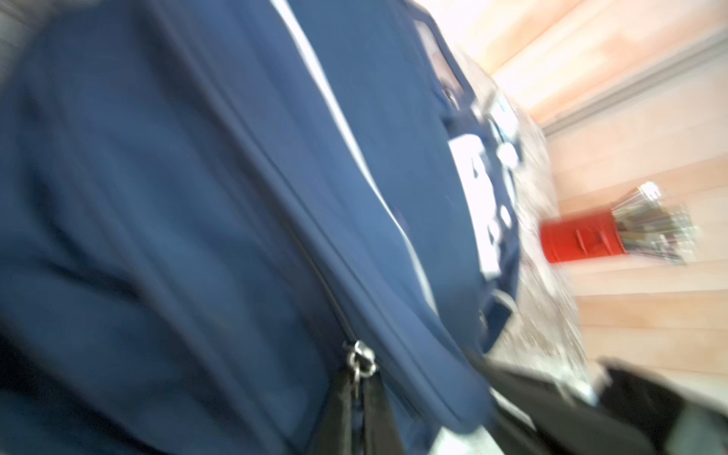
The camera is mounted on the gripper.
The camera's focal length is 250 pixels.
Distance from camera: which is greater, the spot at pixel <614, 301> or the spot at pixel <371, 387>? the spot at pixel <614, 301>
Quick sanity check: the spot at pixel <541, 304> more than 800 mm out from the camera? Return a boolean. false
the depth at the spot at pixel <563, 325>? 515 mm
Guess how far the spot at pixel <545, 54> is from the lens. 562 mm
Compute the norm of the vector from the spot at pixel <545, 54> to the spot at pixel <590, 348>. 640 mm
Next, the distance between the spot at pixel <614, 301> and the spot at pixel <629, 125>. 394 mm
